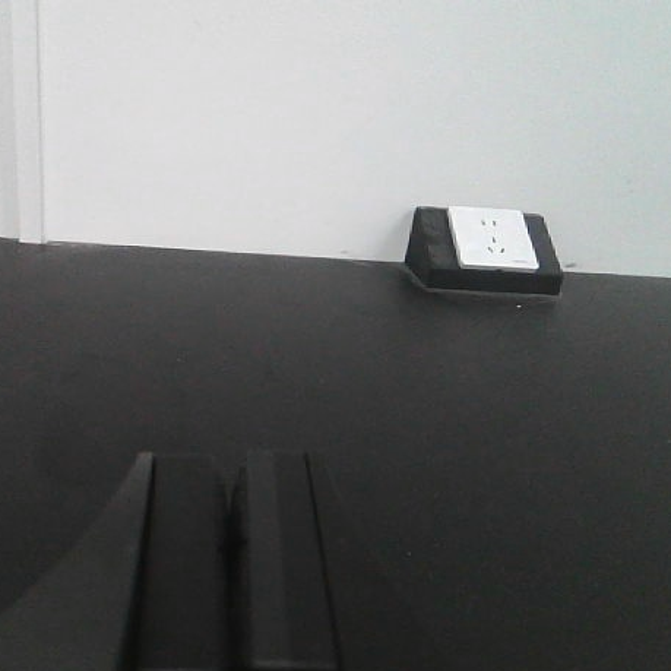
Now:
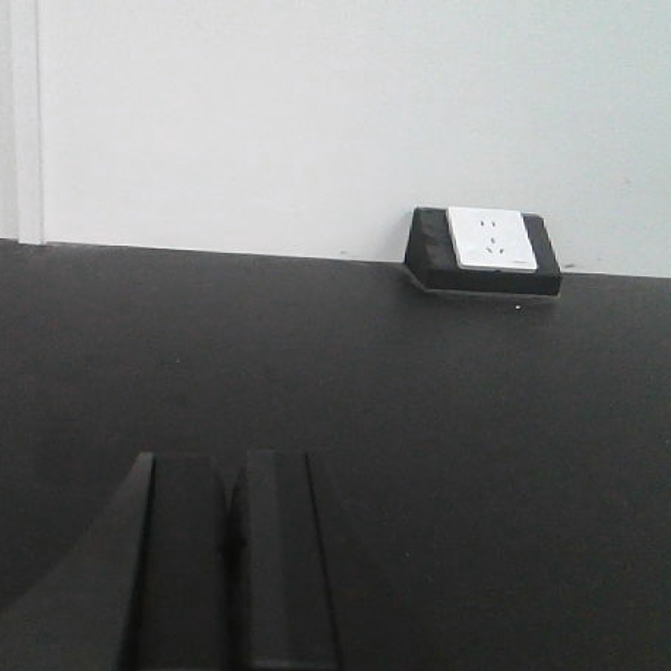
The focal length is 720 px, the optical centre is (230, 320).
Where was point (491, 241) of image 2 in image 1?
[492, 241]
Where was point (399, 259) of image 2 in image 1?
[400, 258]
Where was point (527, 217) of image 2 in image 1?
[527, 216]
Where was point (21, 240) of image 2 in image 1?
[22, 239]
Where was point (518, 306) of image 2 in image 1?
[519, 305]
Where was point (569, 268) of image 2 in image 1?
[570, 267]
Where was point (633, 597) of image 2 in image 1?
[635, 596]
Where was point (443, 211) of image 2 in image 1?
[444, 210]
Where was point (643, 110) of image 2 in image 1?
[645, 109]
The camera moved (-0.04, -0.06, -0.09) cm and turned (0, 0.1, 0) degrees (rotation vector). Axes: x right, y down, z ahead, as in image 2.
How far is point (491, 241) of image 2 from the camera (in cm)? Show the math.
Same point in image 1: (492, 241)
Lens distortion: small
Without the rotation = (492, 241) rotated by (0, -0.1, 0) degrees = (491, 241)
Parallax in x = 491 - 491 = 0 px, too small to triangulate
Depth by eye ~ 77.4 cm
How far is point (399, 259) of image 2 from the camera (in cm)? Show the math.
Same point in image 1: (400, 258)
Lens distortion: small
Without the rotation = (400, 258) rotated by (0, -0.1, 0) degrees = (399, 258)
Parallax in y = 258 - 259 = -1 px, too small to triangulate
Depth by eye ~ 83.6 cm
